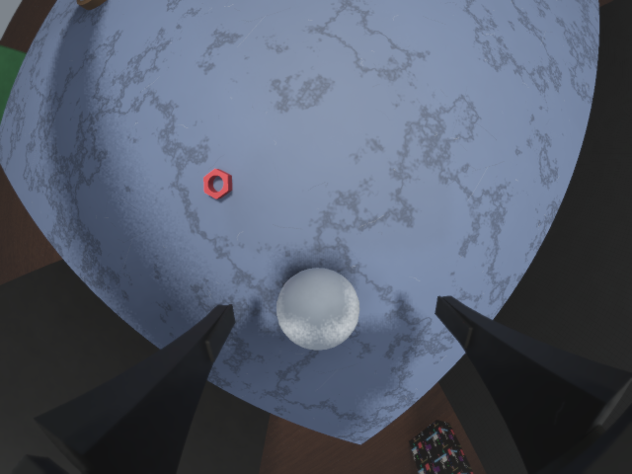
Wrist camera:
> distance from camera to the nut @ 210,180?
Somewhere near 17.4 cm.
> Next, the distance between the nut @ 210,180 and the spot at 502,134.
I'd say 24.5 cm.
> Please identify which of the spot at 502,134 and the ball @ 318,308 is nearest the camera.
the ball @ 318,308
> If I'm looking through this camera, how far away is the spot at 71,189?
It's roughly 17.9 cm from the lens.
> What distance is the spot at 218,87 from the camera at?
I'd say 16.4 cm.
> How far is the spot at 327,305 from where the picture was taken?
Roughly 14.3 cm.
